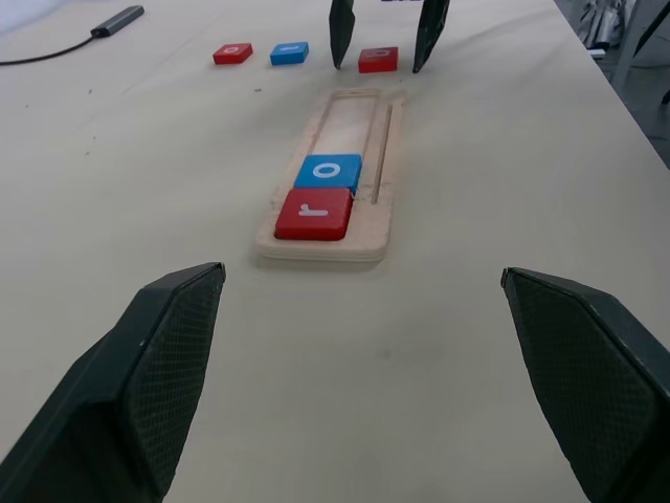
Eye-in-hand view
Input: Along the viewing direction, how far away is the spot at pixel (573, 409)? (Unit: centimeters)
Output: Estimated at 7.4 centimeters.
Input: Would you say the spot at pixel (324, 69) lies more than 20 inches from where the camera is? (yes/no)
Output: no
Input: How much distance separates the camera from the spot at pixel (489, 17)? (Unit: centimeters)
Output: Maybe 42.9 centimeters.
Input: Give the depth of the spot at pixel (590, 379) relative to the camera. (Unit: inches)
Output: I'd say 2.7 inches.
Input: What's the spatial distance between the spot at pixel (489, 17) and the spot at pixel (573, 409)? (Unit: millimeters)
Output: About 469 millimeters apart.
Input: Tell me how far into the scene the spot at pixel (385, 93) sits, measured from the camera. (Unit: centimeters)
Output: I'd estimate 31.7 centimeters.
